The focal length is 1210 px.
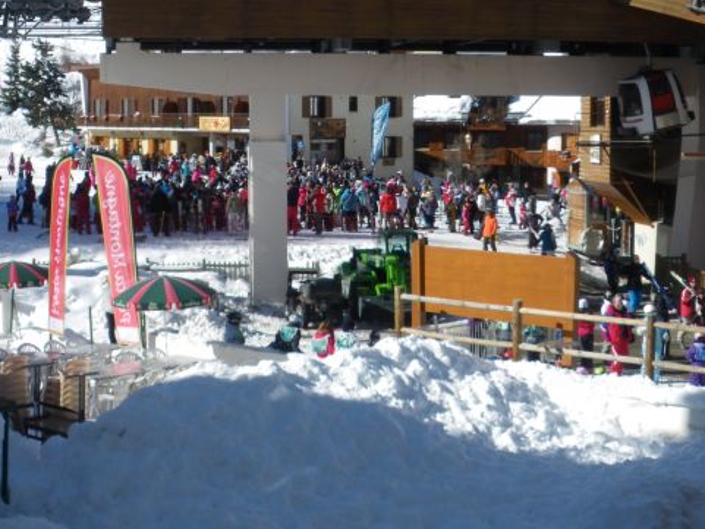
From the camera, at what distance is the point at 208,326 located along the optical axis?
18606 mm

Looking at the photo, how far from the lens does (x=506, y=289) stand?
48.8ft

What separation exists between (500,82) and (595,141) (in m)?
3.49

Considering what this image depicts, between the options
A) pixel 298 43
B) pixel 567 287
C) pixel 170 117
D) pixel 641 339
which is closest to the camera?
pixel 567 287

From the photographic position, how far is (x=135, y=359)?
13.7 metres

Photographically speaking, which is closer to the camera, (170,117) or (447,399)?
(447,399)

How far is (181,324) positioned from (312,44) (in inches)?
221

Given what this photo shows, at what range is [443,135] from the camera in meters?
56.0

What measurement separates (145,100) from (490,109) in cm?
1561

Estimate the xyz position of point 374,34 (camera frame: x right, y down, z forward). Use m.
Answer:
(0.36, -3.75, 19.57)

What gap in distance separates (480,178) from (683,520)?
1588 inches

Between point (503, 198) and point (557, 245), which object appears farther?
point (503, 198)

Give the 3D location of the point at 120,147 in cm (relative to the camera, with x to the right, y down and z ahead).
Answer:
(-1025, -519, 5351)

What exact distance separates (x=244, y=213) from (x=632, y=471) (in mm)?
18315

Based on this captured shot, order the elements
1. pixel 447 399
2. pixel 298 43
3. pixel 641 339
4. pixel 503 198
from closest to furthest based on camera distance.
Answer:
pixel 447 399 → pixel 641 339 → pixel 298 43 → pixel 503 198

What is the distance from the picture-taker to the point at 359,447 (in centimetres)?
1035

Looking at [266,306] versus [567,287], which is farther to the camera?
[266,306]

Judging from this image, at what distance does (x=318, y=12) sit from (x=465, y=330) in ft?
20.5

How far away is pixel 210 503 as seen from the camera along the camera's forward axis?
8939mm

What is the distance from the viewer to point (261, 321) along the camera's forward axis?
67.2 feet

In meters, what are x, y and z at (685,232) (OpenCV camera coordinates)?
(6.01, -0.58, 21.79)

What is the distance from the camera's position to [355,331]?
60.1 feet

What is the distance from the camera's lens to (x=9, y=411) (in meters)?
11.0
